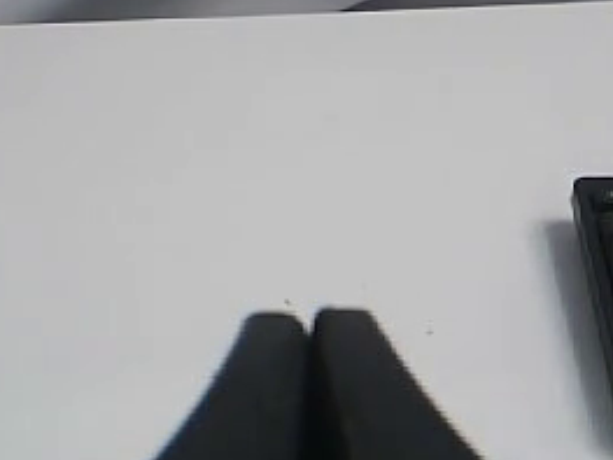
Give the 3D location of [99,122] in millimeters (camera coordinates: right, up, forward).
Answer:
(-97, 50, 532)

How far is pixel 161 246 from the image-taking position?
1.517 ft

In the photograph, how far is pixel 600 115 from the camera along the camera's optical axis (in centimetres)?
54.4

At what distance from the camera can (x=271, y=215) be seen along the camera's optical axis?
0.481 metres

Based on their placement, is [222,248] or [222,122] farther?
[222,122]

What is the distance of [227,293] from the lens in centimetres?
44.3

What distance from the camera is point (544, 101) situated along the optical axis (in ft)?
1.813

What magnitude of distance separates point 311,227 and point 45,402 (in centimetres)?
13.5

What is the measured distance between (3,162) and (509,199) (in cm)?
22.2

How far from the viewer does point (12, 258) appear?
1.489 feet

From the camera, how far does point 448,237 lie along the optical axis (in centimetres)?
47.2

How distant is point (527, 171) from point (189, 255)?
15.7 centimetres

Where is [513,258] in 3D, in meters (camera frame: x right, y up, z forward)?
(0.083, -0.011, 0.461)

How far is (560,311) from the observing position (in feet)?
1.429

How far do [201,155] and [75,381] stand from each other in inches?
5.73

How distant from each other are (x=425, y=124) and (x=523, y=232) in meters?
0.085

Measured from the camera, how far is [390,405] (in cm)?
9.9

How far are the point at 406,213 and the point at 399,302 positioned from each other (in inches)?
2.20

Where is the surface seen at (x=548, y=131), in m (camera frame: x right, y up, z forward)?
(0.113, 0.046, 0.533)
